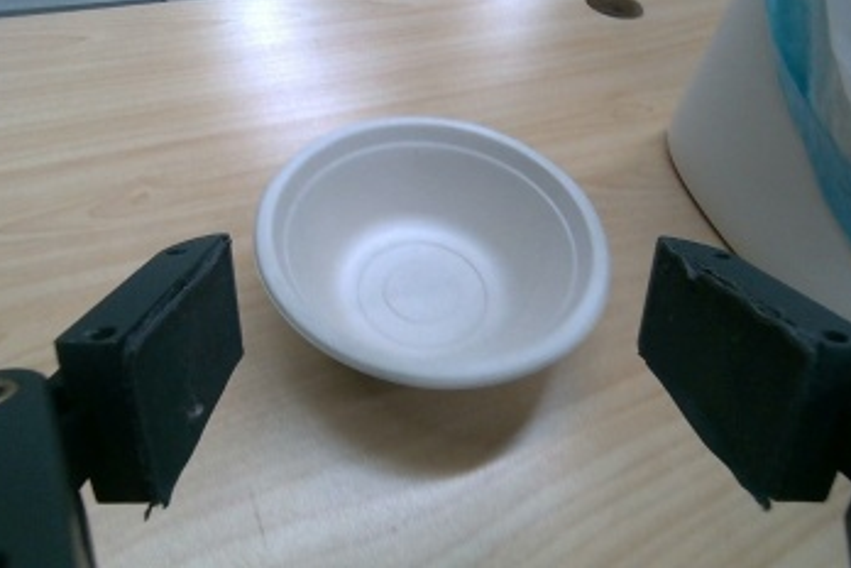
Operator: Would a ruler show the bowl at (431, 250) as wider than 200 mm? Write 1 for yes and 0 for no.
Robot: 0
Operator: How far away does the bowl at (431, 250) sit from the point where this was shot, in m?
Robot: 0.250 m
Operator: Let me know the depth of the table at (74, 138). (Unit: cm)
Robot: 28.1 cm
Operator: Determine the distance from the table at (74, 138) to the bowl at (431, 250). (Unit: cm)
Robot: 20.1 cm
